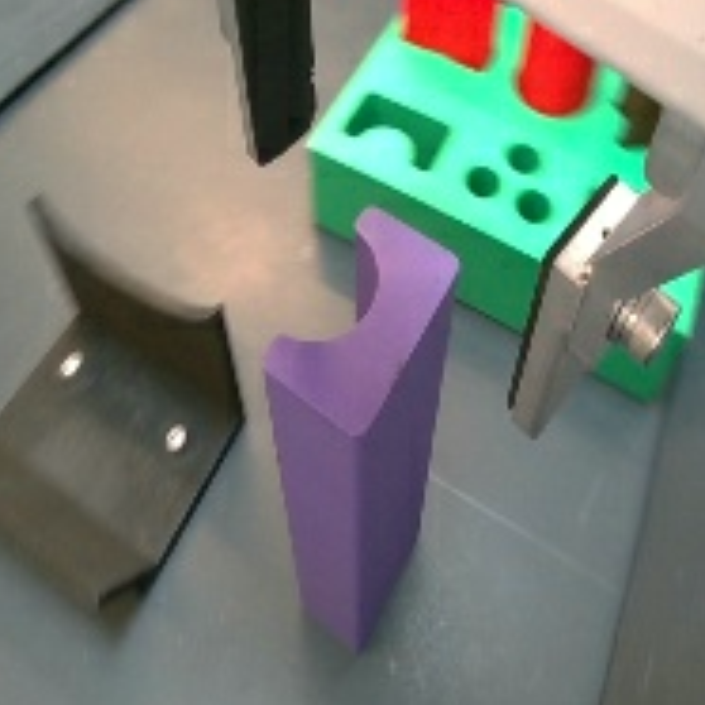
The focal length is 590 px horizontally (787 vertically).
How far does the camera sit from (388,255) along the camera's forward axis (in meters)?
0.18

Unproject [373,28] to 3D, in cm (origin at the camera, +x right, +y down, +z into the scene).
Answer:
(1.8, -20.9, 50.8)

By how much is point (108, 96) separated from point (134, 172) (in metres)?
0.07

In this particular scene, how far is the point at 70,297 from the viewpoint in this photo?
346 millimetres

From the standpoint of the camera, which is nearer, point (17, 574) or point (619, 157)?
point (17, 574)

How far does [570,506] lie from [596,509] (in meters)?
0.01

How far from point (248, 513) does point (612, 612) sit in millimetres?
185

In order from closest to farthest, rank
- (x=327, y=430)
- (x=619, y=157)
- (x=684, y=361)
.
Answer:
(x=327, y=430)
(x=684, y=361)
(x=619, y=157)

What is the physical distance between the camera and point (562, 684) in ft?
0.88

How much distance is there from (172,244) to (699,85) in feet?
1.20

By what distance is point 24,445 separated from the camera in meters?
0.32

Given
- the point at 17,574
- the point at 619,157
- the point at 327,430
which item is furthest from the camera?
the point at 619,157

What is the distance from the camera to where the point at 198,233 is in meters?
0.40

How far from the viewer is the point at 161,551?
0.956 feet

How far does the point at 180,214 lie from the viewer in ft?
1.34

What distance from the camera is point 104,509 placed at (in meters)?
0.30

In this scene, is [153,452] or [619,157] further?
[619,157]

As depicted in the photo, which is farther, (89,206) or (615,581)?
(89,206)

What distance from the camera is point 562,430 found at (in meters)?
0.33

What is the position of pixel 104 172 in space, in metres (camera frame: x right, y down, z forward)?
(-0.178, -0.097, 0.427)

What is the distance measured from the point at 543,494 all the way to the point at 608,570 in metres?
0.04

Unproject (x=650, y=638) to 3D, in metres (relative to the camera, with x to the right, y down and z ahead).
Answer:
(0.132, 0.095, 0.256)

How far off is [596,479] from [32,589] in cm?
29.2
